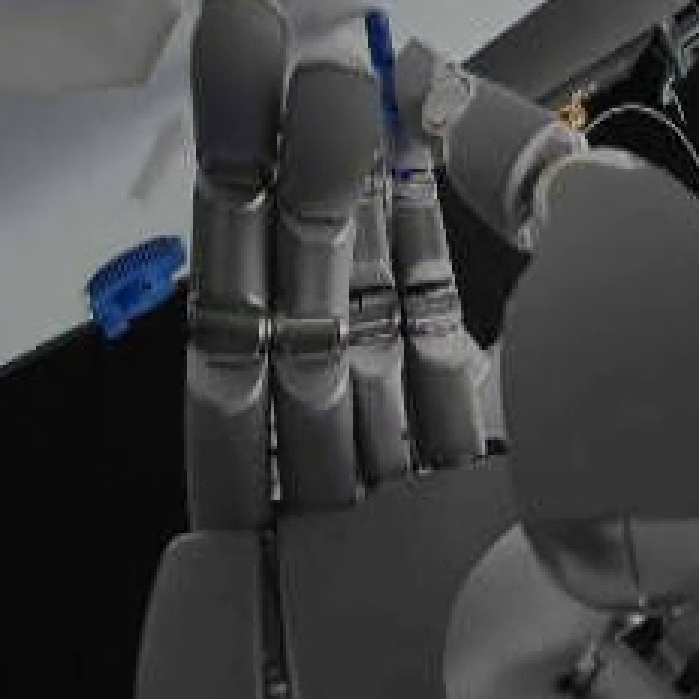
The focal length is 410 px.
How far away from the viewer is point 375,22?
10.9 centimetres

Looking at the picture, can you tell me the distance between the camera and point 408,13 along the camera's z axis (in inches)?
4.90

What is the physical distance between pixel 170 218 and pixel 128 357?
542 mm

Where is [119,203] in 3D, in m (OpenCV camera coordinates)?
(-0.099, -0.042, 0.157)

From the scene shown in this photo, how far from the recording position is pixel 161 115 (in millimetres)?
119

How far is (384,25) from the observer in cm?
10.9

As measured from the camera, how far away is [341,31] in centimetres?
11.8

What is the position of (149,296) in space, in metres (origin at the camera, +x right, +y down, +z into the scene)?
(-0.116, -0.019, 0.228)

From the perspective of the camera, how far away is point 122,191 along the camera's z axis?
15.0 centimetres

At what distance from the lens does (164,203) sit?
7.21 inches

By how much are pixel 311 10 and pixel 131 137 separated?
0.07 meters

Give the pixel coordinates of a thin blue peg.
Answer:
(384, 64)

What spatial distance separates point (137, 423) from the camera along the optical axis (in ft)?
2.14
